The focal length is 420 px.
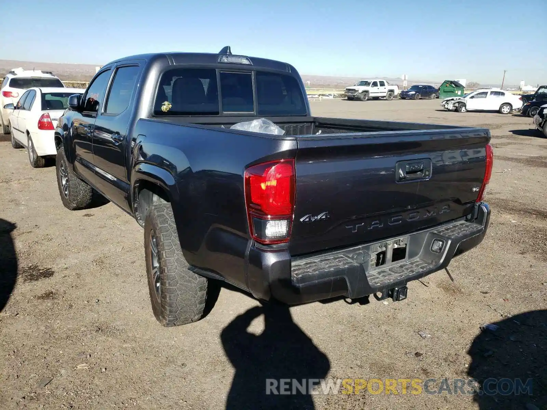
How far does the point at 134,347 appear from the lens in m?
3.00

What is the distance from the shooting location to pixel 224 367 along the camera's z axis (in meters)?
2.80

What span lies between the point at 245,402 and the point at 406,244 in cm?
147

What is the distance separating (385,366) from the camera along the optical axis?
111 inches

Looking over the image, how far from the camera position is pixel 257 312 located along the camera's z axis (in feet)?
11.4

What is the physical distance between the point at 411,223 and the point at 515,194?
560cm

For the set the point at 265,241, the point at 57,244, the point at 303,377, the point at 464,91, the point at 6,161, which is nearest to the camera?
the point at 265,241

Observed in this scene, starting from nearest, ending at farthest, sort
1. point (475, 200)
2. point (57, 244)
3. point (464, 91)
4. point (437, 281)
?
point (475, 200), point (437, 281), point (57, 244), point (464, 91)

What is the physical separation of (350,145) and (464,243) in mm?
1325

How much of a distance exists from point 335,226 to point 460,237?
1.14 metres

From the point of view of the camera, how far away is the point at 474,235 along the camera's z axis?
3.12 meters

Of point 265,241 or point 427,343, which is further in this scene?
point 427,343

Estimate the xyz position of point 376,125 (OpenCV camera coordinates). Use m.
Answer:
(0.99, -0.76, 4.00)

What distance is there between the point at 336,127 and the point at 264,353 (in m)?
2.54

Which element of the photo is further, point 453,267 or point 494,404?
point 453,267

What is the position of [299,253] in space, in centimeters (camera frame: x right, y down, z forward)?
(15, 27, 236)

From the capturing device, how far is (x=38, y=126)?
8258 mm

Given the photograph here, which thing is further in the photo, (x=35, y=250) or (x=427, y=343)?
(x=35, y=250)

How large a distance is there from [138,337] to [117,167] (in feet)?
5.55

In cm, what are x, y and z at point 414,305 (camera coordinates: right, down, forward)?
(123, 88, 363)

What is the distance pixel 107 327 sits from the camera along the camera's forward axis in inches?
128

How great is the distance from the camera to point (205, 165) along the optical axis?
2.57m

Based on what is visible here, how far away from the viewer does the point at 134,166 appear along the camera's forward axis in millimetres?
3465
